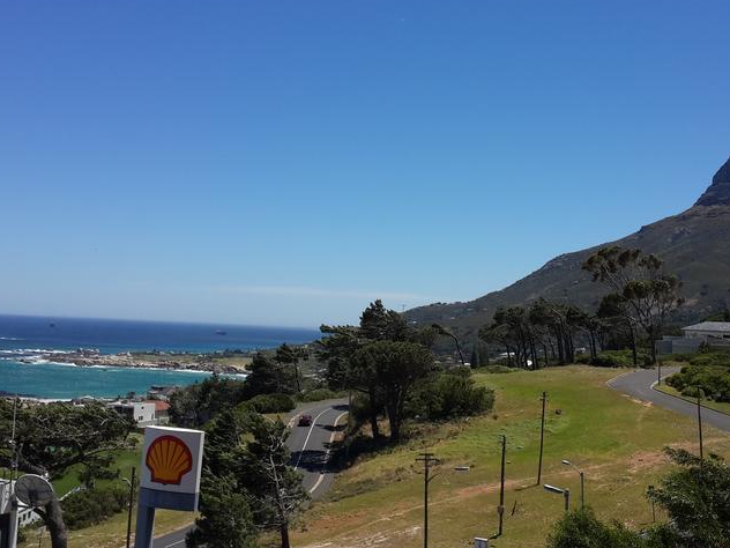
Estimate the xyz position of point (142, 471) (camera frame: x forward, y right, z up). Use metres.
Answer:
(12.36, -3.39, -3.02)

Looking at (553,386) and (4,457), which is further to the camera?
(553,386)

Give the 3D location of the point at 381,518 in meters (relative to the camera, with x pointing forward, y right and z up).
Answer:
(45.64, 1.03, -14.21)

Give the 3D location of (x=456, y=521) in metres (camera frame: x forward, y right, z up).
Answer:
(43.28, 5.14, -13.78)

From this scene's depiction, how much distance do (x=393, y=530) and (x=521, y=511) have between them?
7218mm

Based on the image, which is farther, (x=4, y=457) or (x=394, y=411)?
(x=394, y=411)

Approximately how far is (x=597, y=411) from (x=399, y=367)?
16.1m

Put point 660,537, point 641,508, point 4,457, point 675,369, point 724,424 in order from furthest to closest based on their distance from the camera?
point 675,369 → point 724,424 → point 641,508 → point 4,457 → point 660,537

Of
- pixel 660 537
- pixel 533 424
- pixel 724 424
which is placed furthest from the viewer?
pixel 533 424

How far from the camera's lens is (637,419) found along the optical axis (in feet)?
180

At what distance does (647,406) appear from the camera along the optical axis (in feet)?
189

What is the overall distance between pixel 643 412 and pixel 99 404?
1574 inches

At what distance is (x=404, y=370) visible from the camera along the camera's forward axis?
64.2 m

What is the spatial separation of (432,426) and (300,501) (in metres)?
31.3

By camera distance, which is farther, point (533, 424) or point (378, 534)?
point (533, 424)

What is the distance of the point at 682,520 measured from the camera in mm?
16868

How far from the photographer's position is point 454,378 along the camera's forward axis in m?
70.7

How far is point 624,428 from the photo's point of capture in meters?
53.4

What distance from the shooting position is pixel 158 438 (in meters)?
12.2

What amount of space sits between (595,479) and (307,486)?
2187 centimetres

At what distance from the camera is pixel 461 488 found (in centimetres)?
4949

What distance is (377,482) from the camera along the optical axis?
53.7 metres

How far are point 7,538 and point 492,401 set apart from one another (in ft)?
189
